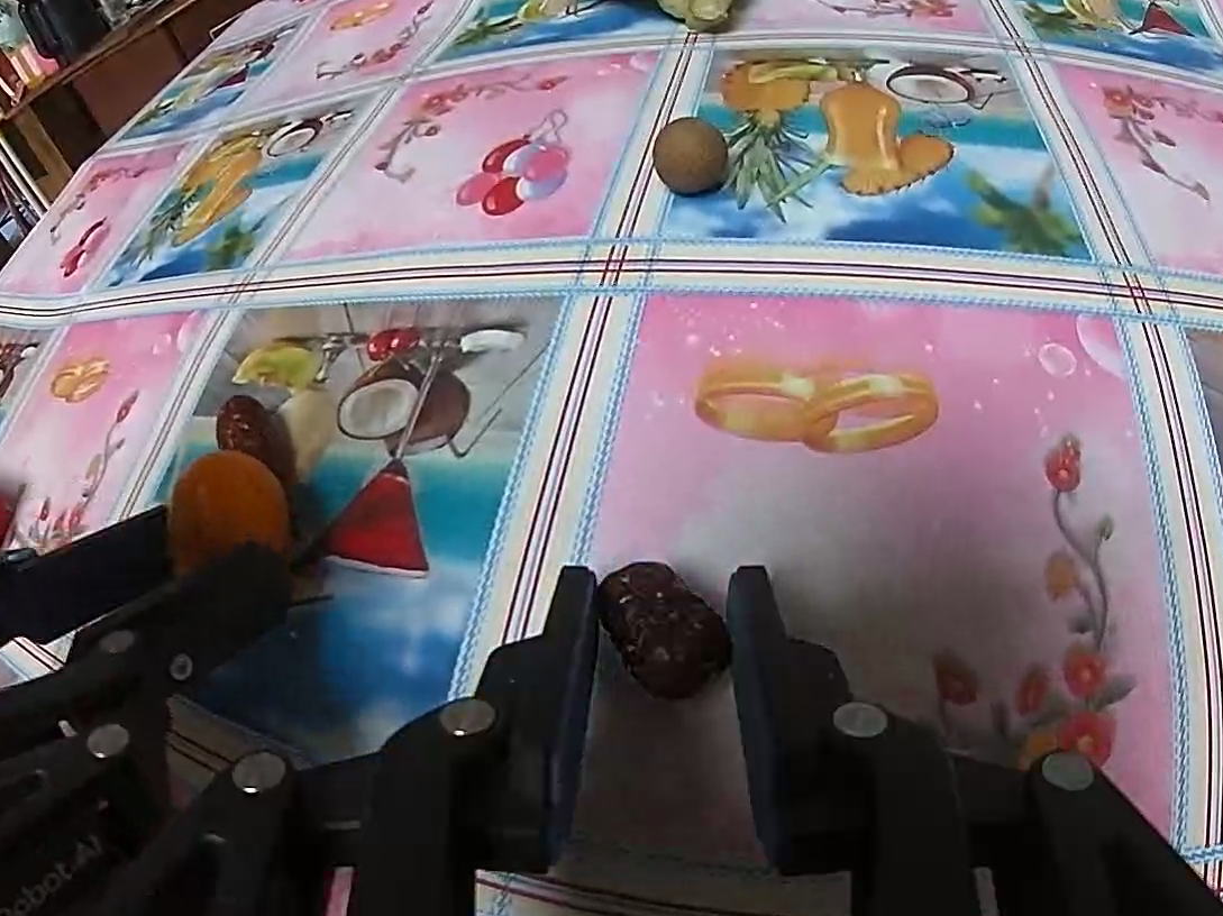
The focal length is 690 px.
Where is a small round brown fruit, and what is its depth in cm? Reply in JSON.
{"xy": [691, 157], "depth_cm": 18.1}
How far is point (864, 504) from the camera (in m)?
0.13
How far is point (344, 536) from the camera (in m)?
0.15
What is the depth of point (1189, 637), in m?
0.10
